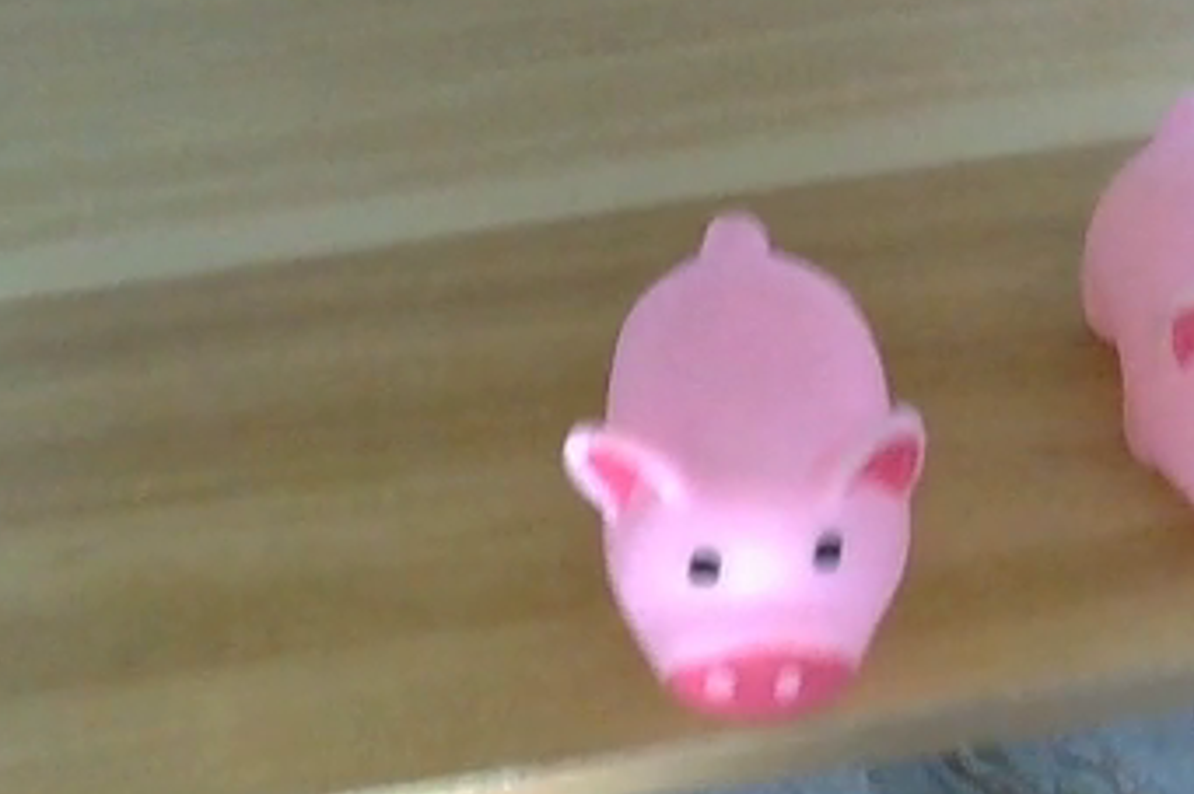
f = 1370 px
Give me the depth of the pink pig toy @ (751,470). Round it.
Somewhere near 0.13 meters.
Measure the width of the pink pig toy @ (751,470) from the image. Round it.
Somewhere near 0.03 meters.
